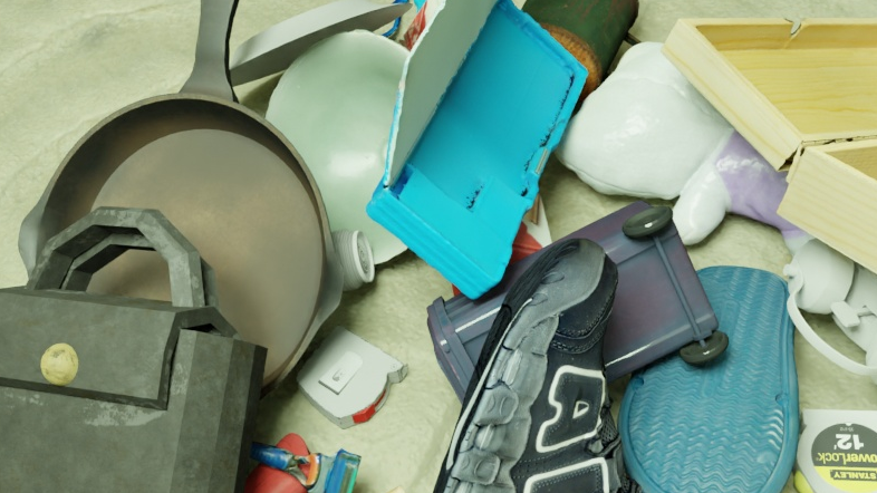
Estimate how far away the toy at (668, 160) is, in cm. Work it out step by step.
Edge pixels: (620, 57), (799, 249)
Physical size ≈ 18.5 cm
Apparent size = √((799 − 620)² + (249 − 57)²) = 262 px
Focal length ≈ 1020 px
Distance = focal length × physical size ÷ apparent size = 1020 × 18.5 ÷ 262 = 72.0 cm
